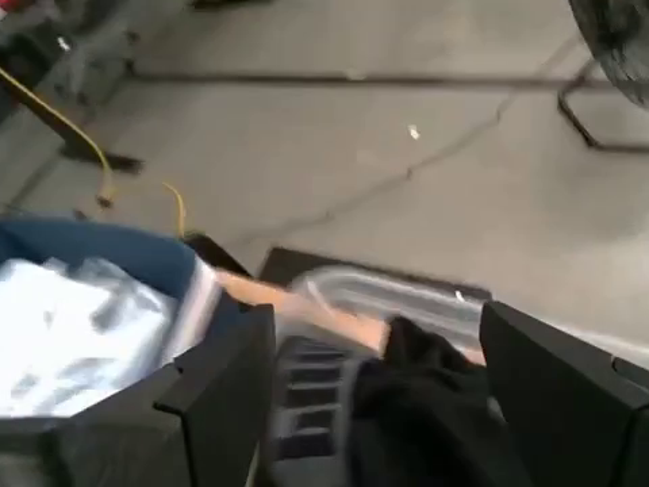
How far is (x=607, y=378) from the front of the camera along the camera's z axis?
0.065 m

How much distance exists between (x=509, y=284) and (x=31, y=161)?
8.937 feet

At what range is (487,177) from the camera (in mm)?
1421

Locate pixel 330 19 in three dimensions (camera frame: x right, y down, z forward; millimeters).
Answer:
(34, -1192, 2330)

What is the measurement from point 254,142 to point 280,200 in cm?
41.4

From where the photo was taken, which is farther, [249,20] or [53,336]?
[249,20]

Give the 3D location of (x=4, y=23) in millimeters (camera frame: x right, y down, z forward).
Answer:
(-1181, -812, 1662)

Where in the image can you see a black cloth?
(423,401)

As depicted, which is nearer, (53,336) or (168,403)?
(168,403)

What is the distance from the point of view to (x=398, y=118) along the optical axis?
1.732m

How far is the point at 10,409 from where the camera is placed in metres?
0.284

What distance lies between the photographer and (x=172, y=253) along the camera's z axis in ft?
1.044

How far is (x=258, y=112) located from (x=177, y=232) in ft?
2.275

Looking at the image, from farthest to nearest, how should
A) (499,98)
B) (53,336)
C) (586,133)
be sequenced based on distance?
(499,98), (586,133), (53,336)

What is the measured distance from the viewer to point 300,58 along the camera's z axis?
2.223 meters

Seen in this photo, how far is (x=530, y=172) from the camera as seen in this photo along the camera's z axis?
137.3cm

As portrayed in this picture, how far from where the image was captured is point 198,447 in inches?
2.43

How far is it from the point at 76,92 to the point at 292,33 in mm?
1378
